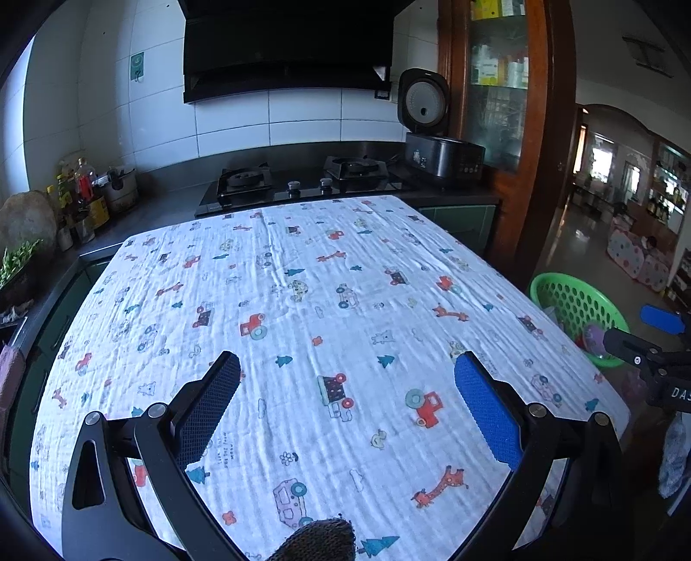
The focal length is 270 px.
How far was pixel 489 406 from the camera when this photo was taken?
7.8cm

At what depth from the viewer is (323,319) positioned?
0.33 m

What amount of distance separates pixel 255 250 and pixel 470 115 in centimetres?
117.3

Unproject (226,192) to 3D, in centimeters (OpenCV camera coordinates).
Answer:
(-41.0, -29.0, 80.2)

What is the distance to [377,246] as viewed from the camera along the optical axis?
0.49 meters

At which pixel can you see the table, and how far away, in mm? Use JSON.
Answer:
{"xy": [302, 268], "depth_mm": 424}

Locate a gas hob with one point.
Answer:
[302, 181]

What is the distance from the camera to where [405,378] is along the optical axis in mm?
258

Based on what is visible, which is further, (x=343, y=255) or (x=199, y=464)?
(x=343, y=255)

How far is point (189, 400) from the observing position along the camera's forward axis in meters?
0.07

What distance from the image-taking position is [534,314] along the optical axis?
331mm

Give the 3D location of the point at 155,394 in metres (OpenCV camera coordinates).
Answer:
(-0.212, 0.128, 0.216)

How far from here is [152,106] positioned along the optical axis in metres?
0.72

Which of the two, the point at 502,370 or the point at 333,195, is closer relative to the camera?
the point at 502,370

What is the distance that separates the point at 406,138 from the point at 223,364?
109.9cm

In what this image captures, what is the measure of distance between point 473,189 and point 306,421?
3.486ft

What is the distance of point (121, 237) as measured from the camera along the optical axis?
1.906 ft

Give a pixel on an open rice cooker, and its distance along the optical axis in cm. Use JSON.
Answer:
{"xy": [436, 147], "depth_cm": 83.6}

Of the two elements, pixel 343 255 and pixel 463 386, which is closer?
pixel 463 386

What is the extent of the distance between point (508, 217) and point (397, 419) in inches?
40.60
